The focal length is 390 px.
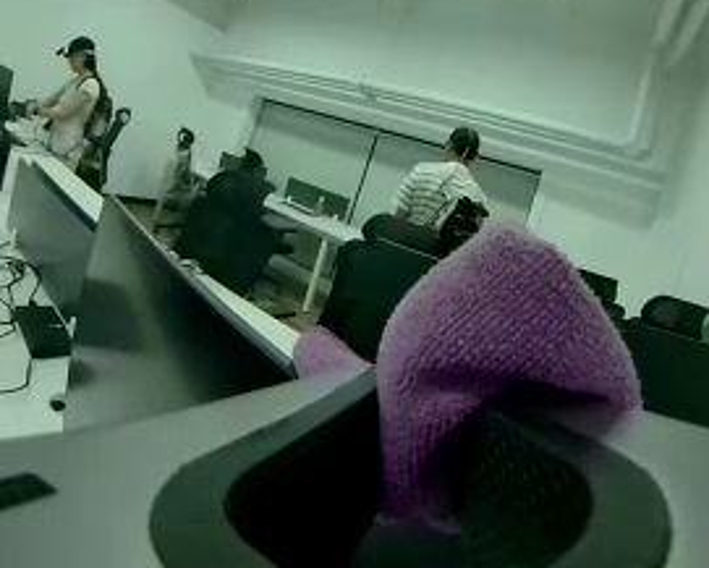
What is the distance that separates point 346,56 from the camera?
3817 mm

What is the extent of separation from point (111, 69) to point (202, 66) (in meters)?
1.346

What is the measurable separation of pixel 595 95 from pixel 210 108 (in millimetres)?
4867

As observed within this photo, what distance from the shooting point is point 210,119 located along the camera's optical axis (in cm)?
511.9

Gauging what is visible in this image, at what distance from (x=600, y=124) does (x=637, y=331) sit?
3.122m

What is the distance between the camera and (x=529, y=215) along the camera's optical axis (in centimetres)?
325.8

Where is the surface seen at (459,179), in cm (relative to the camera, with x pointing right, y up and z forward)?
(60.7, 59.8, 218.5)

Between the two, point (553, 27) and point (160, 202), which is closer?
point (553, 27)

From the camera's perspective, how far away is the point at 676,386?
0.437 m

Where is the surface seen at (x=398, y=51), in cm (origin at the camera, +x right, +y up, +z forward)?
(40.7, 234.0, 350.8)

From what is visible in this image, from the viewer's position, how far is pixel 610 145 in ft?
7.734

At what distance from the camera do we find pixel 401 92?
10.093ft

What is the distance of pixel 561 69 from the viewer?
2.771 meters

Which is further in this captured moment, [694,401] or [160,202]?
[160,202]

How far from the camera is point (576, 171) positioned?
298.5 cm

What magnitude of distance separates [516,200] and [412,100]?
135.0 cm

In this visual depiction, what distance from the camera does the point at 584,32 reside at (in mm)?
2594

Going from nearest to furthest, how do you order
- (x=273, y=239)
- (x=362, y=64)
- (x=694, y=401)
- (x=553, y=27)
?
(x=694, y=401) < (x=273, y=239) < (x=553, y=27) < (x=362, y=64)

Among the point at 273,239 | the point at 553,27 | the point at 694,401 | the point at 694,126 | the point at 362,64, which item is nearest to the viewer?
the point at 694,401

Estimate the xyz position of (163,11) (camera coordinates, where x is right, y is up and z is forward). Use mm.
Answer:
(-2554, 3223, 4026)

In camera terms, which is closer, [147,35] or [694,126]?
[694,126]

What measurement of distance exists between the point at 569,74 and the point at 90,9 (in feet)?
16.649

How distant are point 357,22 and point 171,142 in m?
2.964
